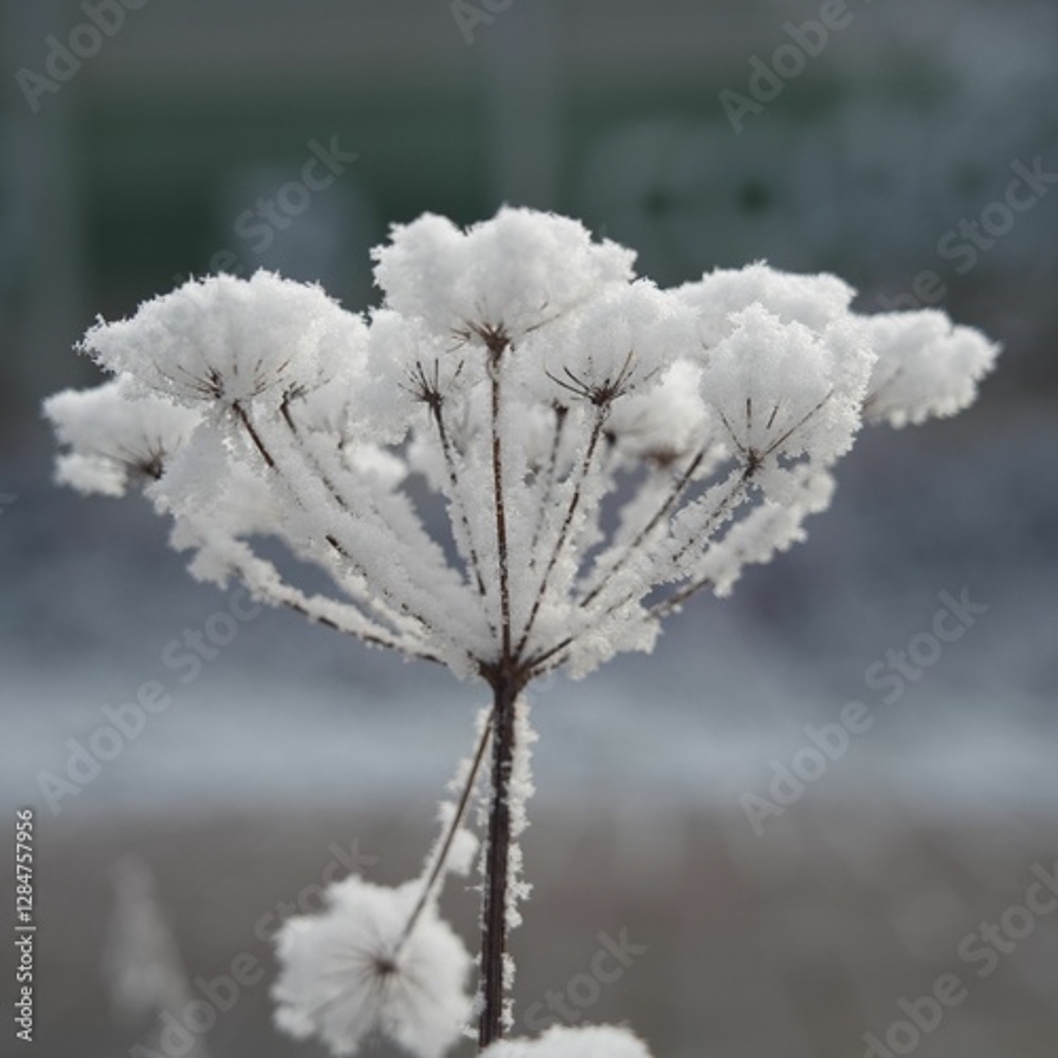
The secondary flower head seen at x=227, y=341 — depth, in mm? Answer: 229 mm.
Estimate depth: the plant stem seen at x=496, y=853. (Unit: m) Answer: 0.243 m.
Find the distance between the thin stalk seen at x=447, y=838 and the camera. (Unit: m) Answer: 0.262 m.
